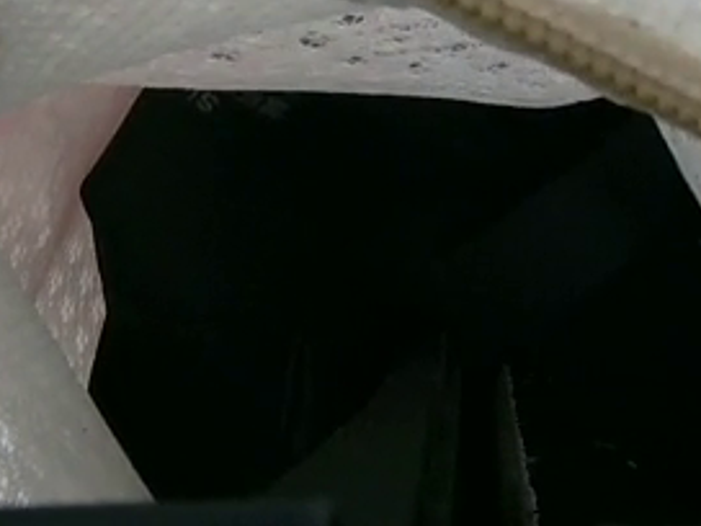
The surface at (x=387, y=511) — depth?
8 cm.
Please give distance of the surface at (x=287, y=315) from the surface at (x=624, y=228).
5 cm.
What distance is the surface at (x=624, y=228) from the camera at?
13 cm.
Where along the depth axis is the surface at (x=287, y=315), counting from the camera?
15 cm.
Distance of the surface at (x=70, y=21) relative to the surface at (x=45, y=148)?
9 cm.
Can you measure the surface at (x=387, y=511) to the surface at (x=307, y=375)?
7 cm.
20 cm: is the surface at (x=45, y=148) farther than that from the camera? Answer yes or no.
No.
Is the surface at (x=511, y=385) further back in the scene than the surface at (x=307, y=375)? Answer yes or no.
No.
